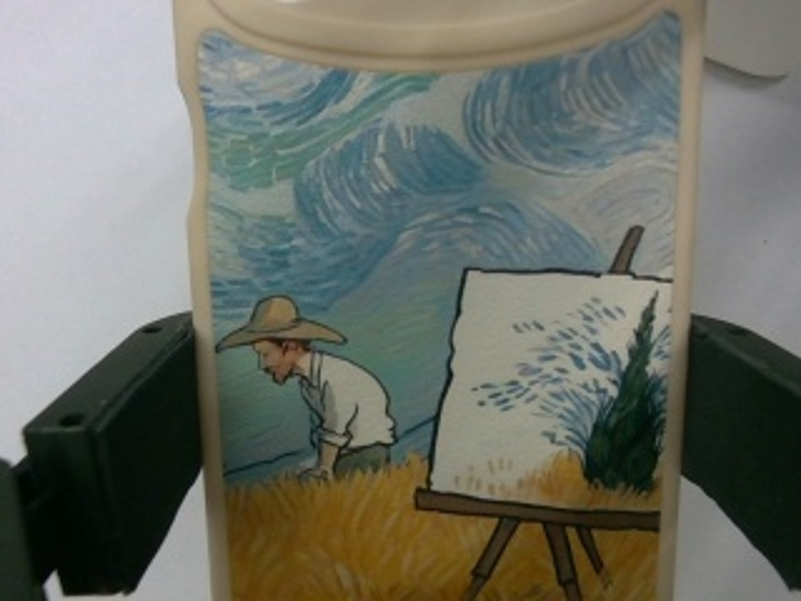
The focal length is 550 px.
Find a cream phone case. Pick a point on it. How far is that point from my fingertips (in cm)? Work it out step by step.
Where the fingertips would meet: at (436, 336), depth ≈ 11.4 cm
Cream phone case: at (446, 143), depth ≈ 7.2 cm
Ahead = object depth - fingertip depth = 7.2 - 11.4 = -4.2 cm
Right of the fingertips ≈ -0.2 cm
Down from the fingertips ≈ -2.8 cm
Straight-line distance = √(ahead² + right² + down²) = √((-4.2)² + (-0.2)² + (-2.8)²) = 5.1 cm
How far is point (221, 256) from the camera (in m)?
0.075
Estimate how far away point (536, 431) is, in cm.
7.7
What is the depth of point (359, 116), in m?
0.072
